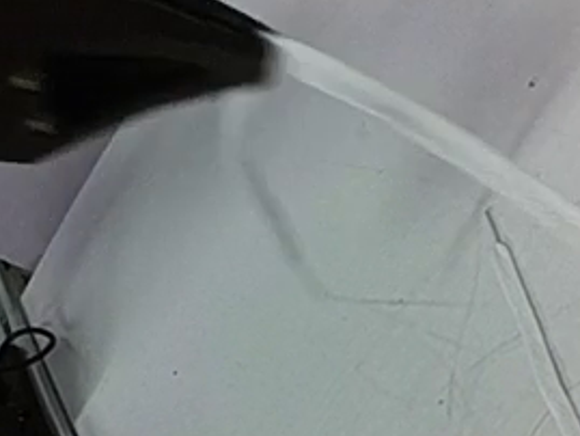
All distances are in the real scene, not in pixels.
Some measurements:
The straight-line distance between the point at 18,344 and the point at 3,255 is twelve centimetres.
Of the point at 494,372 and the point at 50,184, the camera is farther from the point at 50,184.
The distance between the lens and the point at 531,35 is thirty-four centimetres.
The depth of the point at 212,434 is thirty-nine centimetres.
A straight line from the point at 50,184 to the point at 456,260 would be forty-three centimetres long.
In terms of distance to the camera, between the point at 456,260 and the point at 3,255 the larger belongs to the point at 3,255.
